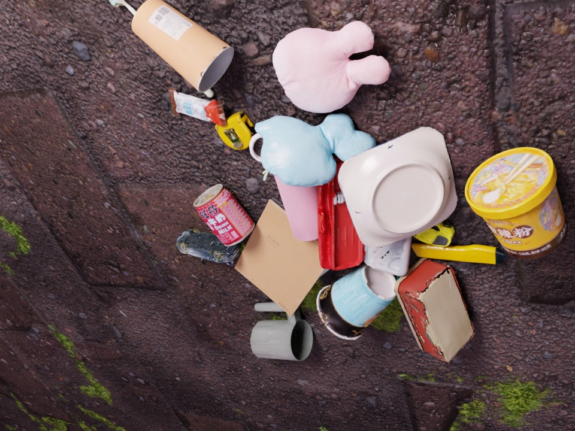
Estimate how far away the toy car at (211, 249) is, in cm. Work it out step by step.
Opposite edges: (177, 237), (239, 255)
Real span ≈ 12.2 cm
Span in the image = √((239 − 177)² + (255 − 237)²) = 65 px
Focal length ≈ 550 px
Depth = focal length × real span / span in the image = 550 × 12.2 / 65 = 103.2 cm
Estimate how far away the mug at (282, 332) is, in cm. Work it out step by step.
Opposite edges: (250, 334), (313, 334)
Real span ≈ 12.9 cm
Span in the image = 313 − 250 = 63 px
Depth = focal length × real span / span in the image = 550 × 12.9 / 63 = 112.6 cm
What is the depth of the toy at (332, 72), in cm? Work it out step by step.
Opposite edges: (279, 82), (373, 34)
Real span ≈ 14.0 cm
Span in the image = √((373 − 279)² + (82 − 34)²) = 106 px
Depth = focal length × real span / span in the image = 550 × 14.0 / 106 = 72.6 cm
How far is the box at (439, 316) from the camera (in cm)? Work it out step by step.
Opposite edges: (415, 263), (455, 355)
Real span ≈ 16.8 cm
Span in the image = √((455 − 415)² + (355 − 263)²) = 100 px
Depth = focal length × real span / span in the image = 550 × 16.8 / 100 = 92.4 cm
